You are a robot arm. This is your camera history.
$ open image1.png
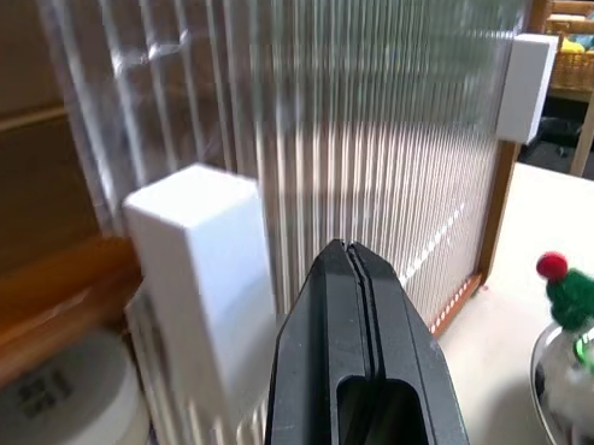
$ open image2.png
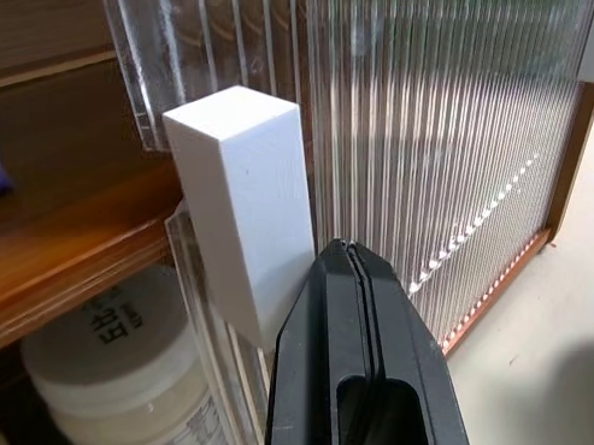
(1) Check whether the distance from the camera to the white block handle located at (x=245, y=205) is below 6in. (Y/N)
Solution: Y
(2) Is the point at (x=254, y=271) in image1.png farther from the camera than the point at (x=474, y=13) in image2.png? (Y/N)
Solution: N
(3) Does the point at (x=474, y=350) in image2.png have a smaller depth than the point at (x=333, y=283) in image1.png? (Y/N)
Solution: N
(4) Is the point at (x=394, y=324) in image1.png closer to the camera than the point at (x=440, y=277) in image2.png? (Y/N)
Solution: Y
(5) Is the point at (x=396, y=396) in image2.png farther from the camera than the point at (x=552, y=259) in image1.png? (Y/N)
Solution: N
